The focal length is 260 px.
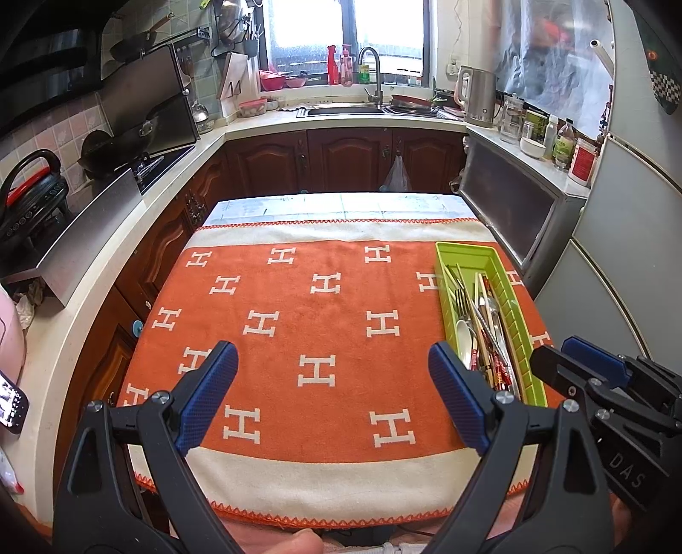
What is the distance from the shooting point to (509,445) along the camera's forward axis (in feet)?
0.164

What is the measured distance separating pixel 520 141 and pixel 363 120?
0.648m

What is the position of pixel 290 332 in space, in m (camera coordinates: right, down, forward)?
(-0.061, 0.089, 0.358)

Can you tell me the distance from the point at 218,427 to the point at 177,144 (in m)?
1.047

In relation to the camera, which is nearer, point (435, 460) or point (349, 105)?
point (435, 460)

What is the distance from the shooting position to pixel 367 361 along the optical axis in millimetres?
322

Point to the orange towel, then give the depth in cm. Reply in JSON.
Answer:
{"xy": [333, 324], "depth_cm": 36.7}

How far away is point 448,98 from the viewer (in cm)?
115.0

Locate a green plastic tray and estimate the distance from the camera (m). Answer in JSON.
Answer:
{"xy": [467, 252], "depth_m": 0.423}

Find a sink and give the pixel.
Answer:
(345, 111)

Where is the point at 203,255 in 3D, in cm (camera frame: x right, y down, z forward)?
(-26.2, -2.7, 48.7)

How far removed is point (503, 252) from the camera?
0.470 meters

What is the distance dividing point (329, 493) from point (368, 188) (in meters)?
1.158

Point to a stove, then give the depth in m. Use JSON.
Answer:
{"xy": [141, 162], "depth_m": 0.678}

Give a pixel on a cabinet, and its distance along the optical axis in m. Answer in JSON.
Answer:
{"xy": [512, 200], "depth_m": 0.782}

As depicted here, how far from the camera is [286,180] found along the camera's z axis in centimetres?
111.1

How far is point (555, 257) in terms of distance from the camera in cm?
64.0

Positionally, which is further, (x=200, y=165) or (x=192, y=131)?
(x=192, y=131)

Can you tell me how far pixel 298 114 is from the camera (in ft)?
3.475

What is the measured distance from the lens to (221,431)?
250mm

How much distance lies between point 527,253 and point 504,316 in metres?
0.558

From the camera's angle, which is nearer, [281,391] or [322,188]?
[281,391]
